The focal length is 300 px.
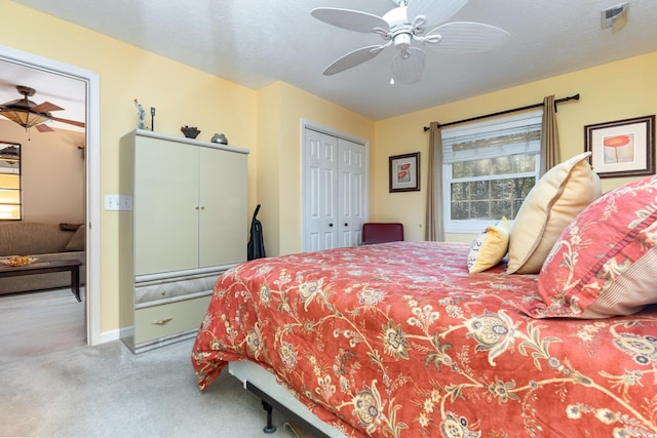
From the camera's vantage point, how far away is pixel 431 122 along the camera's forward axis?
13.5 feet

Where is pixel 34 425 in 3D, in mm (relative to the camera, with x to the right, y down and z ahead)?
(-1413, 991, 1460)

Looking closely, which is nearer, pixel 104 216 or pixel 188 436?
pixel 188 436

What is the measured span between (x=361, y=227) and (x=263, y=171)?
1739 millimetres

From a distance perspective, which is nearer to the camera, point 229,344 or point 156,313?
point 229,344

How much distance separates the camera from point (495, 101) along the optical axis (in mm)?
3646

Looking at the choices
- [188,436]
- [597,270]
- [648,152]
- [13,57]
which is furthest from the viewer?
[648,152]

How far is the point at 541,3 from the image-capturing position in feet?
7.08

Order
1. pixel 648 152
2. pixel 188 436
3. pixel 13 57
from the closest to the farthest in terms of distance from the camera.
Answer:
pixel 188 436 < pixel 13 57 < pixel 648 152

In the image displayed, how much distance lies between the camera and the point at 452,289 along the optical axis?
0.96 metres

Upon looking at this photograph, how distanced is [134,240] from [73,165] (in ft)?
14.5

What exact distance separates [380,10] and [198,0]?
1.28 m

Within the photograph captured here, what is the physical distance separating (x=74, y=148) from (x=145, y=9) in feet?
14.6

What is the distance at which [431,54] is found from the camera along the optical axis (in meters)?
2.83

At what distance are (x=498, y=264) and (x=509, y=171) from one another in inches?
105

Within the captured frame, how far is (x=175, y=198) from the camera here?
2533 mm

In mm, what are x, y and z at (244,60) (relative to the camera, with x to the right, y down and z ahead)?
(-799, -1519, 2902)

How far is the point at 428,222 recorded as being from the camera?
4012 mm

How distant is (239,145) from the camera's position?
3443mm

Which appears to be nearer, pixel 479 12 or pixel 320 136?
pixel 479 12

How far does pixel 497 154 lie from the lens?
3.65 metres

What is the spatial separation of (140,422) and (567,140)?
14.0ft

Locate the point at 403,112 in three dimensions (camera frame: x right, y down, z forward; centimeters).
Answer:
(108, -153, 435)
